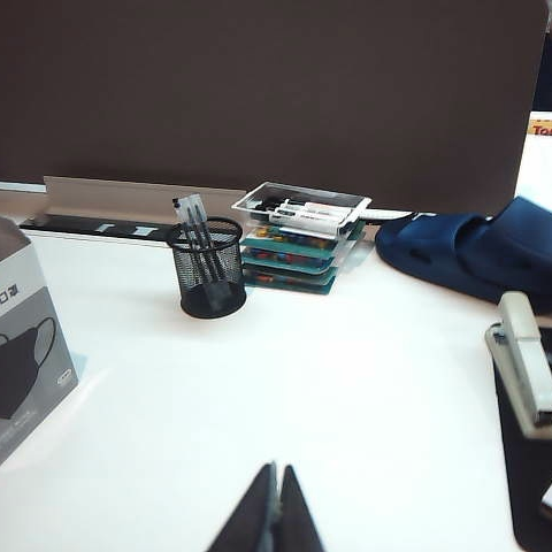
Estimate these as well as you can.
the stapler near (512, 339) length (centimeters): 14.8
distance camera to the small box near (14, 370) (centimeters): 46.5
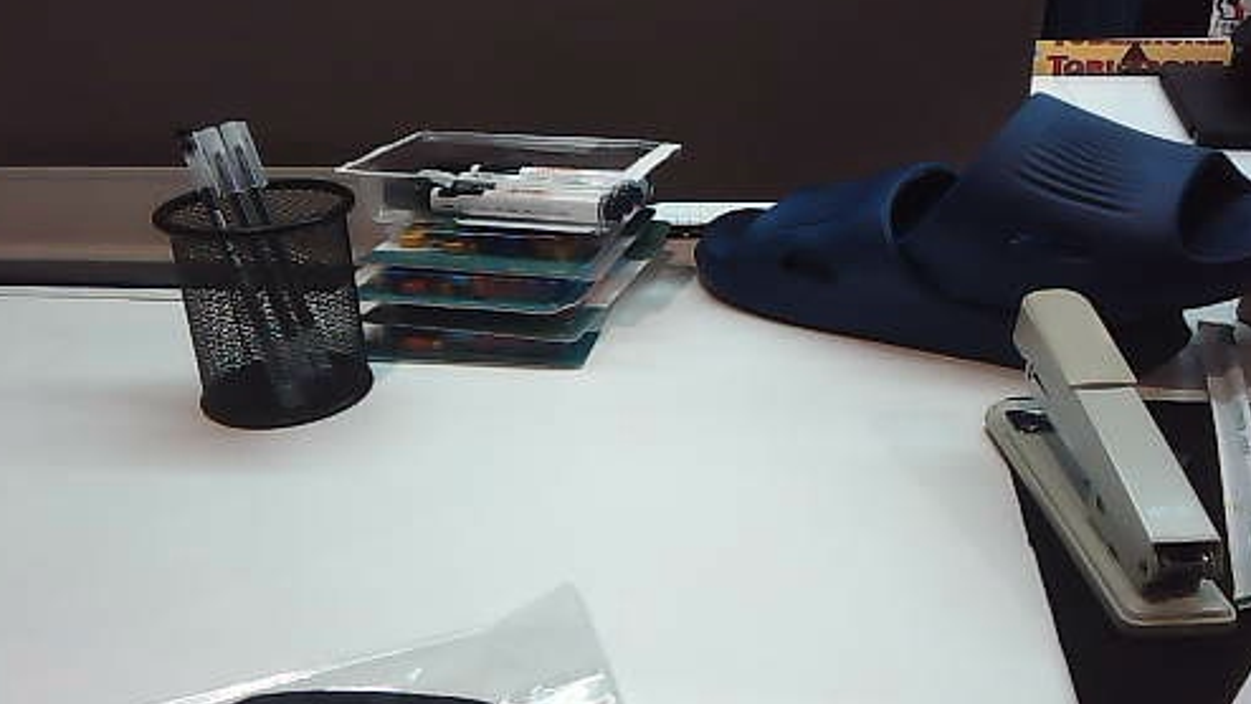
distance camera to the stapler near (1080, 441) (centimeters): 42.4
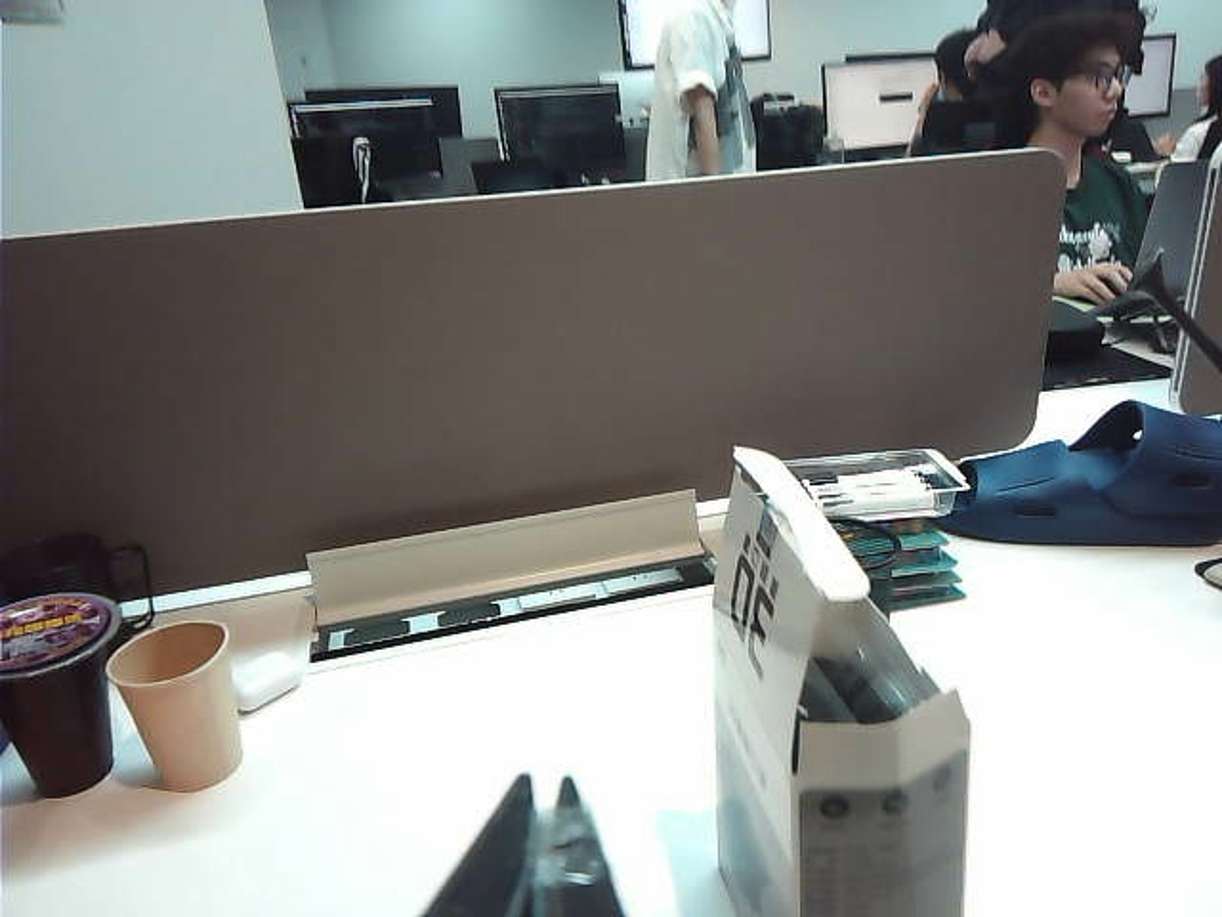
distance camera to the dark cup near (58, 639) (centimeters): 55.5
